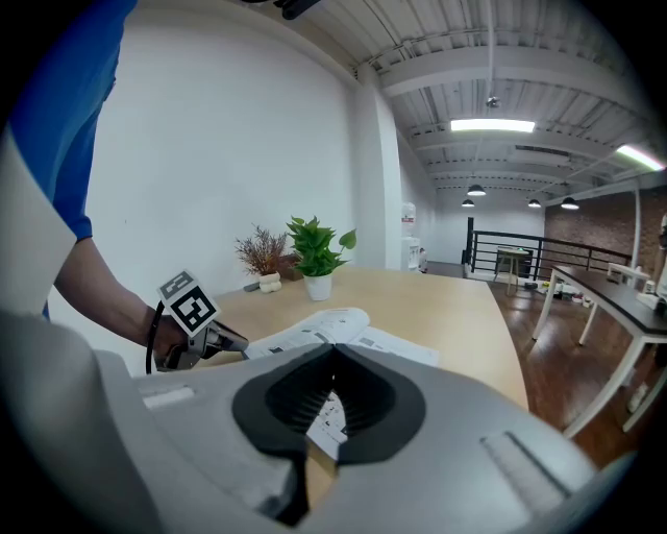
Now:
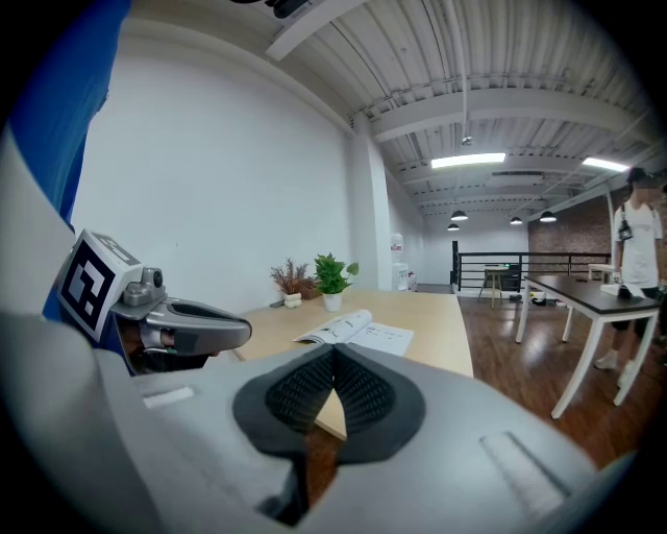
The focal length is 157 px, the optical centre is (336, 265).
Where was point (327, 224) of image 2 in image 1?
[323, 187]
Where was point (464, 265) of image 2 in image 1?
[480, 244]
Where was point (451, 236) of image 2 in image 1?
[466, 212]
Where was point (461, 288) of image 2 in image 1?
[474, 269]
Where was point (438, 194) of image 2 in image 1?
[454, 165]
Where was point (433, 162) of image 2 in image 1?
[451, 123]
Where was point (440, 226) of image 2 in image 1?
[454, 202]
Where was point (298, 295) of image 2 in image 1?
[276, 276]
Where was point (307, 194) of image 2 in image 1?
[296, 149]
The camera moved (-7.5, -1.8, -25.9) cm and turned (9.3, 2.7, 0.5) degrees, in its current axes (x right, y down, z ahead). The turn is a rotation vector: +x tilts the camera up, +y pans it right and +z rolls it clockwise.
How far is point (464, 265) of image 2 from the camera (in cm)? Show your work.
Same point in image 1: (480, 244)
Lens distortion: too large to triangulate
Estimated depth ≈ 388.5 cm
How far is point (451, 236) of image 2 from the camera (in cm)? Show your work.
Same point in image 1: (466, 212)
Lens distortion: too large to triangulate
Estimated depth ≈ 487.5 cm
